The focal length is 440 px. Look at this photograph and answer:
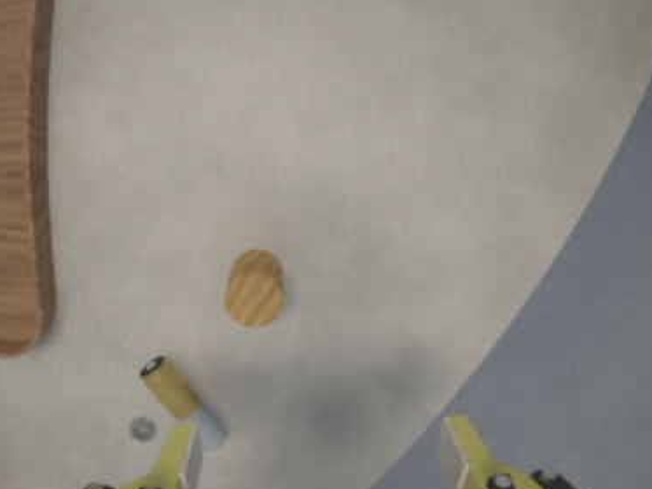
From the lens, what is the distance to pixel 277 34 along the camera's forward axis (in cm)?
20.3

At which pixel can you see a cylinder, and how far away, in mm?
(254,289), 201 mm

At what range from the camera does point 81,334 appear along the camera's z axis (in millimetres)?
239

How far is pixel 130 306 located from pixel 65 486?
0.649 feet

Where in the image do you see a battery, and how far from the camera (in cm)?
[182, 402], 23.9 cm

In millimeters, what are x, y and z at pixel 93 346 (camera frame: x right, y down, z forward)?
(-147, 63, 242)

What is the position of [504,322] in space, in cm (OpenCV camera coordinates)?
(11.9, 4.8, 26.8)

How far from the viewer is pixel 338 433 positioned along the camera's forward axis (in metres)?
0.281

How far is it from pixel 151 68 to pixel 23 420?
269mm

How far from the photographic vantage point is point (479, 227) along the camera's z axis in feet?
0.809

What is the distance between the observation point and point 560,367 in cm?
27.7

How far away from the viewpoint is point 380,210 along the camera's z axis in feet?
0.778

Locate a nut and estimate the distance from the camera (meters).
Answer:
(140, 433), 0.261 meters

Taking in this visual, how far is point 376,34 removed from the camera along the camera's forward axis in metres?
0.209

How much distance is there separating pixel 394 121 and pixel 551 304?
0.205 metres

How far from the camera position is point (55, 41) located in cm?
18.7
